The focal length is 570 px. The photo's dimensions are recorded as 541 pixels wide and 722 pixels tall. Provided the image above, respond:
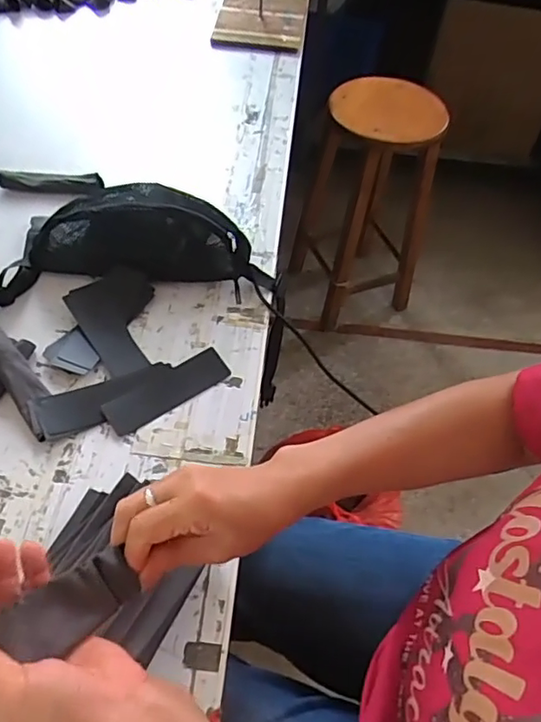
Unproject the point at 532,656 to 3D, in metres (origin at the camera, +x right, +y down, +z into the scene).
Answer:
(0.130, 0.147, 0.281)

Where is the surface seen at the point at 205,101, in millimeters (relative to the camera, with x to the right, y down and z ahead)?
(-134, -540, 1177)

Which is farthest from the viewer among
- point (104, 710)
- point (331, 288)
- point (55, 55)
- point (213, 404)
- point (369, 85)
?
point (331, 288)

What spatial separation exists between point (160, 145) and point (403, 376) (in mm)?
910

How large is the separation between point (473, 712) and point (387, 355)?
143.9 cm

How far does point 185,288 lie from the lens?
75.9 centimetres

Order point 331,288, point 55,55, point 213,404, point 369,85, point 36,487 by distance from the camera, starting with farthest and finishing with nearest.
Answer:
point 331,288, point 369,85, point 55,55, point 213,404, point 36,487

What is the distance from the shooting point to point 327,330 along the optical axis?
1751 mm

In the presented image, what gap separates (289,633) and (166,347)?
1.163ft

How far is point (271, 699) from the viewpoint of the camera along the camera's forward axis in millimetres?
544

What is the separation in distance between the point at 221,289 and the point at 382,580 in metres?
0.409

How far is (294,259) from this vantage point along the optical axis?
1.845 m

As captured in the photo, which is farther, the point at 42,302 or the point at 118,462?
the point at 42,302

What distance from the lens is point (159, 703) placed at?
1.075ft

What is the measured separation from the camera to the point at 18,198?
836 millimetres

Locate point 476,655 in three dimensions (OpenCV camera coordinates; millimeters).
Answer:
(114, 163, 313)

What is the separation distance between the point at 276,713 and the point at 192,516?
0.287 meters

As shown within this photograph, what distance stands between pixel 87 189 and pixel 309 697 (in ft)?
2.393

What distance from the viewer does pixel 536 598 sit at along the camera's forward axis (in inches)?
11.90

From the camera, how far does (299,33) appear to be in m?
1.199

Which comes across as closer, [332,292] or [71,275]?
[71,275]

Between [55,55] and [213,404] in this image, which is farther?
[55,55]

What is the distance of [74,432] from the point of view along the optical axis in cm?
62.0
